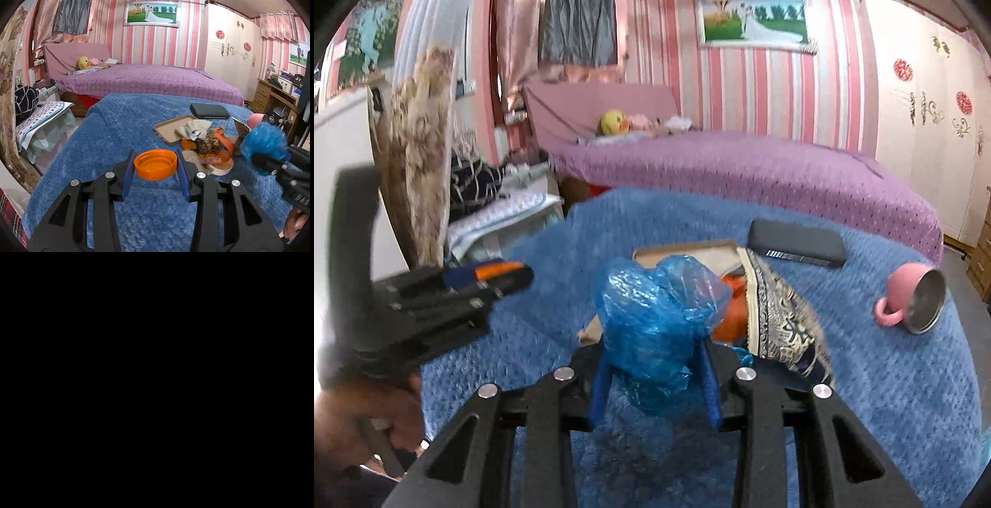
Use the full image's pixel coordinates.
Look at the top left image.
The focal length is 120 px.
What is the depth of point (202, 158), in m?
0.22
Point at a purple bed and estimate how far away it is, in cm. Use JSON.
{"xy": [151, 81], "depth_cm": 97.6}
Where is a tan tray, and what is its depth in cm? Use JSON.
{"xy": [168, 130], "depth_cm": 30.7}
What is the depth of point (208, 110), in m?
0.40
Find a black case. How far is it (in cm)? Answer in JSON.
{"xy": [209, 113], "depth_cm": 38.1}
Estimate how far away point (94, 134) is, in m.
0.26
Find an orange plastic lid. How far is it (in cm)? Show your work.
Position in the image: (155, 166)
Edges: (133, 165), (177, 165)
Size in the image = 177 − 133 = 44 px
Physical size ≈ 3.8 cm
Depth = focal length × physical size / size in the image = 120 × 3.8 / 44 = 10.4 cm
